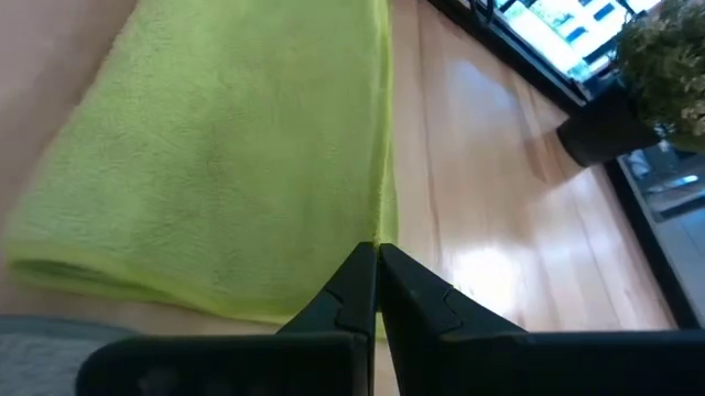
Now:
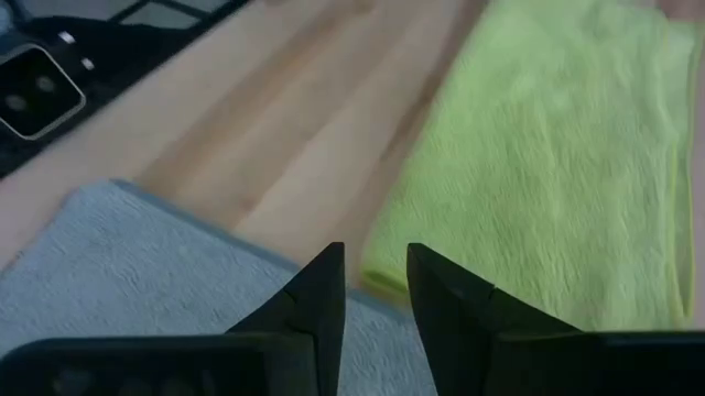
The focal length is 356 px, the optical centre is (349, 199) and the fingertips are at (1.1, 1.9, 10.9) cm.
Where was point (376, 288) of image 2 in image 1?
[49, 289]
